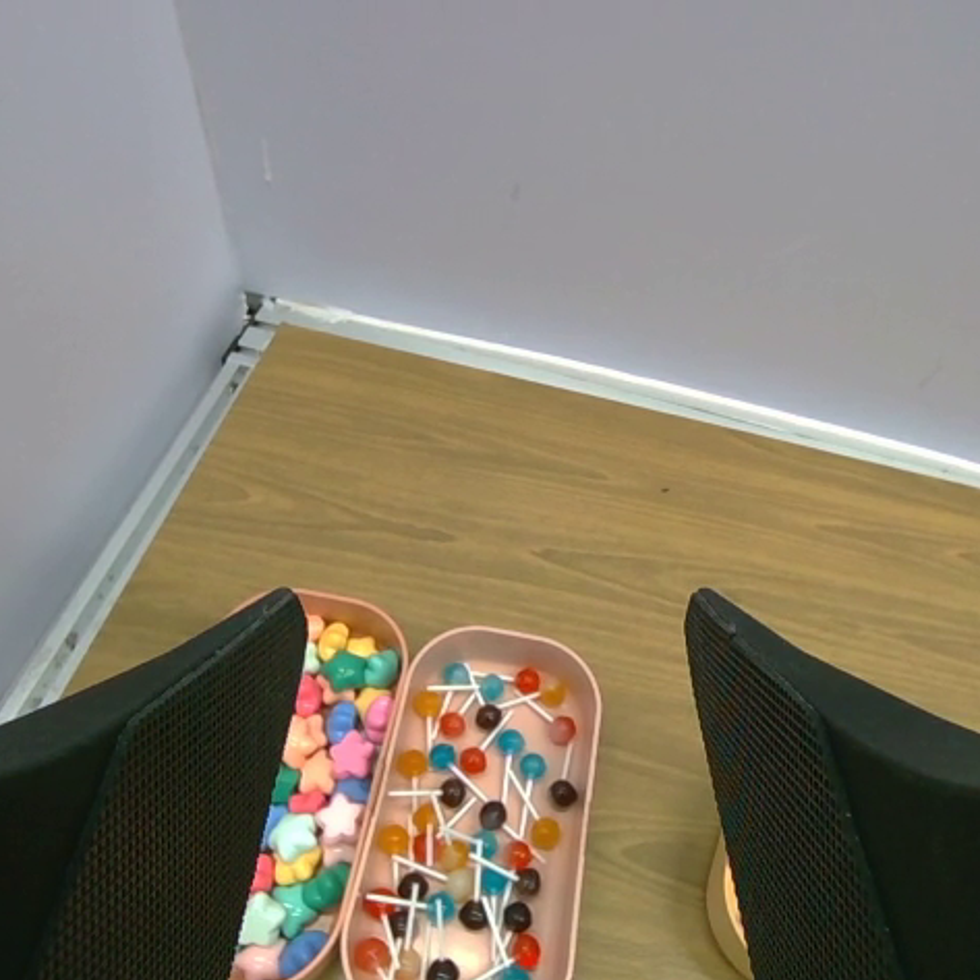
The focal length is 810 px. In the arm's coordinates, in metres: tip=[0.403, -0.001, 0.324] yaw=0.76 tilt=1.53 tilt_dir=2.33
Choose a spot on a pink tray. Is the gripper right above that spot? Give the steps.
Pink tray: at (494, 651)
Where the gripper would land: (442, 918)
Gap right in the picture ≈ 0.020 m
Gap up in the picture ≈ 0.136 m
Picture right, in the arm's axes = (cos(yaw), sin(yaw)) = (cos(0.76), sin(0.76)) = (0.725, 0.689)
Picture up, in the arm's axes = (-sin(yaw), cos(yaw)) = (-0.689, 0.725)
Move = gap right × picture right + gap up × picture up = 0.020 × (0.725, 0.689) + 0.136 × (-0.689, 0.725) = (-0.079, 0.112) m
Goal = tip + move = (0.403, -0.001) + (-0.079, 0.112) = (0.324, 0.111) m
Distance to move = √((-0.079)² + 0.112²) = 0.137 m
Lined up (within 0.02 m)? 0.137 ≥ 0.02, so no
